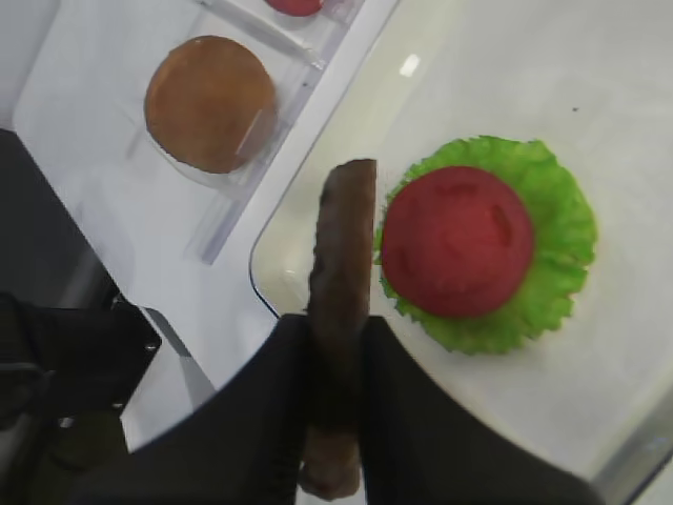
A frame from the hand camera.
(1) Of the surface at x=31, y=148 and the surface at x=509, y=209, which one is farther from the camera? Use a full sentence.
Solution: In this photo, of the surface at x=509, y=209 and the surface at x=31, y=148, the more distant one is the surface at x=31, y=148.
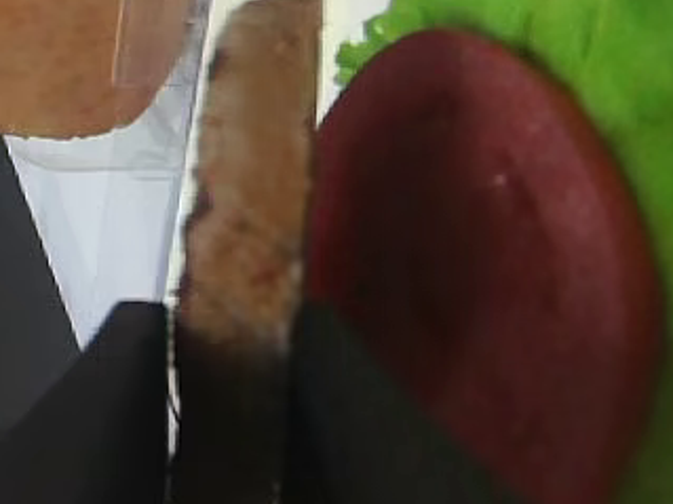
(2) Of the surface at x=216, y=422 and the surface at x=490, y=431, which one is farther from the camera? Use a full sentence.
Solution: In this photo, of the surface at x=490, y=431 and the surface at x=216, y=422, the more distant one is the surface at x=490, y=431.
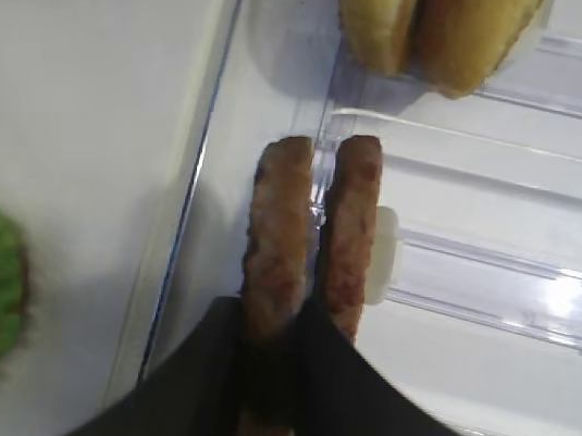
(3) Of the surface at x=334, y=244 and the surface at x=62, y=75, which one is farther from the camera? Use a full sentence.
Solution: In this photo, of the surface at x=62, y=75 and the surface at x=334, y=244, the more distant one is the surface at x=62, y=75.
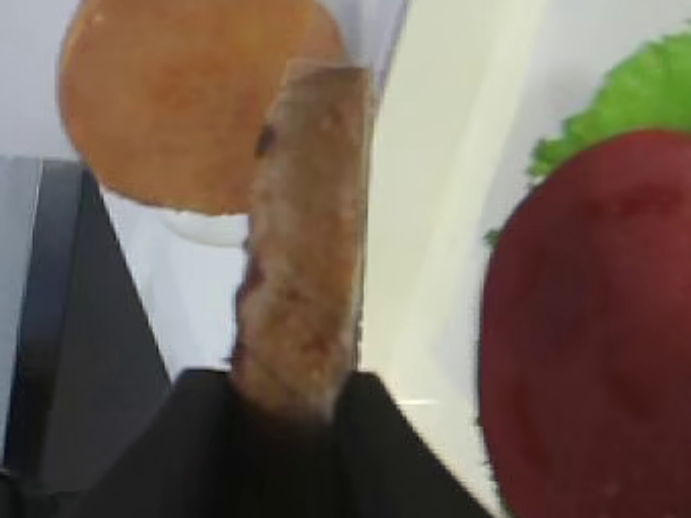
(4) Of the surface at x=435, y=362 and the surface at x=157, y=232, which one is farther from the camera? Use a full sentence.
Solution: In this photo, of the surface at x=157, y=232 and the surface at x=435, y=362, the more distant one is the surface at x=157, y=232.
